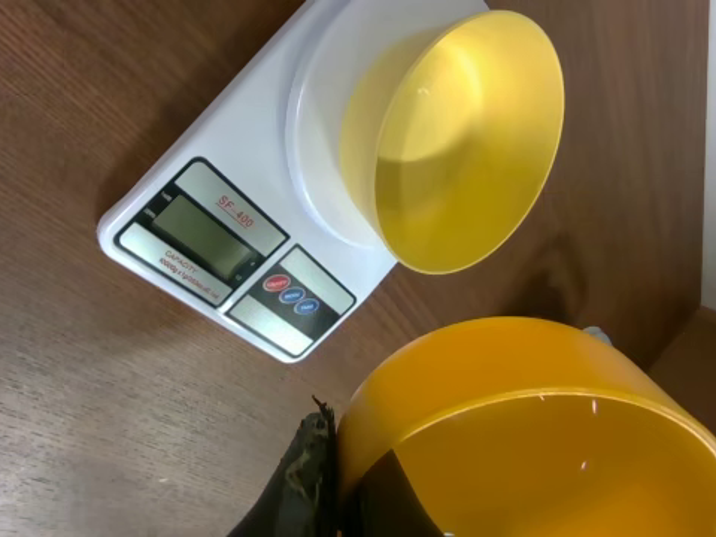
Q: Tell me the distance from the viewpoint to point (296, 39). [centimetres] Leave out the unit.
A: 21.5
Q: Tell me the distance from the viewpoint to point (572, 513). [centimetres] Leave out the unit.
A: 10.8
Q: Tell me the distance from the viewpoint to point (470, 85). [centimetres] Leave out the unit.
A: 25.6
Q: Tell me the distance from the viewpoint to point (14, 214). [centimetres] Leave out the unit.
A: 20.0
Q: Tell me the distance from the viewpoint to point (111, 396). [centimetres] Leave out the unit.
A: 26.3
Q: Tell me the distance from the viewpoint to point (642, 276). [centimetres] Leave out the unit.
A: 65.0
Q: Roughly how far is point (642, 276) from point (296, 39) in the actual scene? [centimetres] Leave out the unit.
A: 60.7
